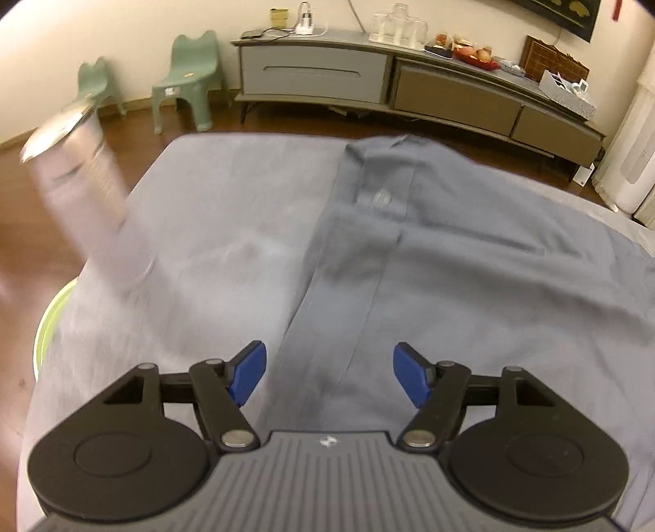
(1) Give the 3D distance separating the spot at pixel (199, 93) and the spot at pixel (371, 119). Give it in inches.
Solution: around 32.5 in
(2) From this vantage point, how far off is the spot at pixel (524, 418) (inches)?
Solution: around 2.2 in
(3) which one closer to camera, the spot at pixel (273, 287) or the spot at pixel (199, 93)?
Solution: the spot at pixel (273, 287)
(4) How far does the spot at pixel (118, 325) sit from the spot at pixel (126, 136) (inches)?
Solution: around 64.1 in
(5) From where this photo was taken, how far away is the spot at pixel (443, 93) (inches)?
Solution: around 40.7 in
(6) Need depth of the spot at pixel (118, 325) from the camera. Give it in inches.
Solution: around 9.1 in
